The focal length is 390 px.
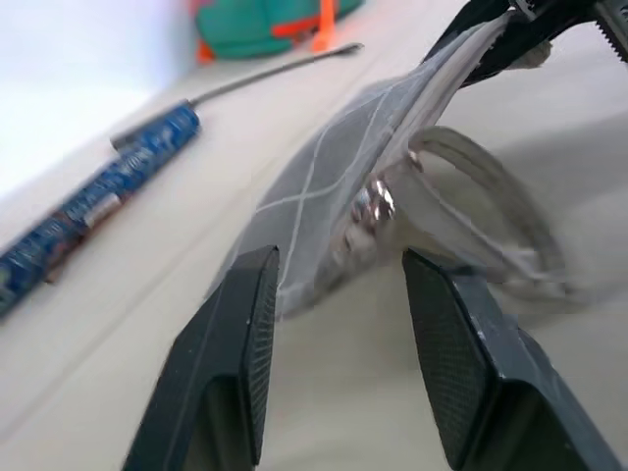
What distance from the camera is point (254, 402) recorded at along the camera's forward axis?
0.211 ft

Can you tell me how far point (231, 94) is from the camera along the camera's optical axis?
1.646 ft

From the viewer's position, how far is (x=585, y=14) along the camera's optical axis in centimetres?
14.2

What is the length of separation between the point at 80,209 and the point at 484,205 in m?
0.314

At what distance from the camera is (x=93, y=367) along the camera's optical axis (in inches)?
8.68

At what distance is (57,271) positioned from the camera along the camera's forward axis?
1.015 feet

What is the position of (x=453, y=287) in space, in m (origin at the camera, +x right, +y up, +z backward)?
(0.027, -0.010, -0.073)

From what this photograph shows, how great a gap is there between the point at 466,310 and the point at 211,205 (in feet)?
0.877

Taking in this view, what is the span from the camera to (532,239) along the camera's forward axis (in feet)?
0.597

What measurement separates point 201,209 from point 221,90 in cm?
27.6

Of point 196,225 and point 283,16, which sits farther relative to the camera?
point 283,16

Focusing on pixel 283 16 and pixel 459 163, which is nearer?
pixel 459 163

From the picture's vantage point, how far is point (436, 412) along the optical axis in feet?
0.261

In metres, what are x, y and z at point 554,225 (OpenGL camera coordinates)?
(0.116, 0.006, -0.181)

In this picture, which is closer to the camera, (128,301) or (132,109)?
(128,301)

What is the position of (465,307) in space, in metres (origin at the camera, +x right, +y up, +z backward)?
(0.027, -0.013, -0.068)

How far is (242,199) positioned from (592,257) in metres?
0.224

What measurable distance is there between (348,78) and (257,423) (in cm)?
39.9

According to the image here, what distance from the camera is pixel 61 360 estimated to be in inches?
9.21

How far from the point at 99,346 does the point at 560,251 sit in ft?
0.834

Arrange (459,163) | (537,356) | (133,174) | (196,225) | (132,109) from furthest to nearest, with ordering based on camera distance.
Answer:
(132,109) → (133,174) → (196,225) → (459,163) → (537,356)

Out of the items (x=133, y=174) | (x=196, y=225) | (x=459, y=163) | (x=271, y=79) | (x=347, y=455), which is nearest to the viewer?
(x=347, y=455)

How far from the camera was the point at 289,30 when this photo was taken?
0.542m
